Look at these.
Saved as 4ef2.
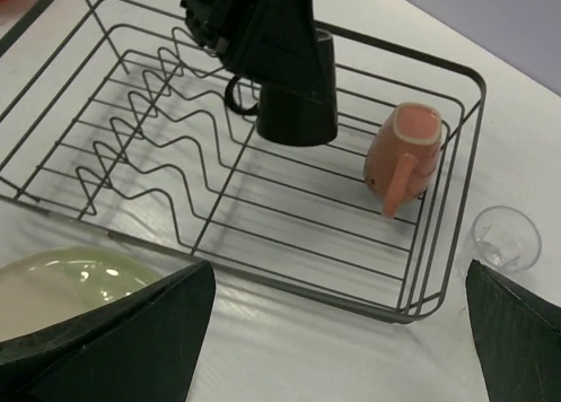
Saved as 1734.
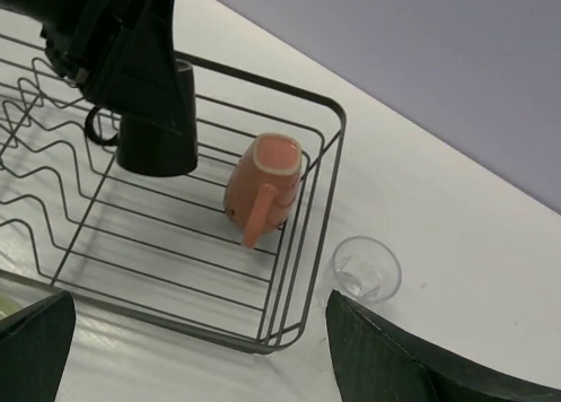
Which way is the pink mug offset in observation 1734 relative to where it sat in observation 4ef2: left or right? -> left
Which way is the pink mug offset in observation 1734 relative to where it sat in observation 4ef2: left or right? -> left
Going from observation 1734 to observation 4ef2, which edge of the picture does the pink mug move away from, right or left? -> left
